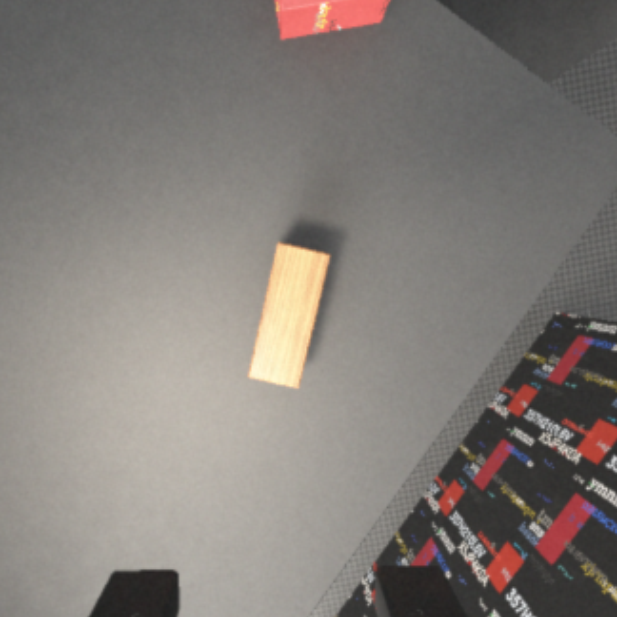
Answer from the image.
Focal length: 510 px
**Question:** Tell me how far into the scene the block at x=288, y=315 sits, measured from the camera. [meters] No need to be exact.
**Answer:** approx. 0.36 meters

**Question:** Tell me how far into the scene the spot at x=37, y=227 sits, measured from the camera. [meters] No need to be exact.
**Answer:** approx. 0.40 meters

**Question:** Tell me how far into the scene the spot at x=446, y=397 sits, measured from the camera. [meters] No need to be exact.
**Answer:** approx. 0.43 meters

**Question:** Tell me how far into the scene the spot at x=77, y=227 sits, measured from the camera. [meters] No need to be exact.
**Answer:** approx. 0.40 meters

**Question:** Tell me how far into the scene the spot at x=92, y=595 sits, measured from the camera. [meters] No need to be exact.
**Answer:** approx. 0.42 meters

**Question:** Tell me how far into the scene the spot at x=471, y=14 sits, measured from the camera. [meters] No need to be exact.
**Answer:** approx. 0.82 meters

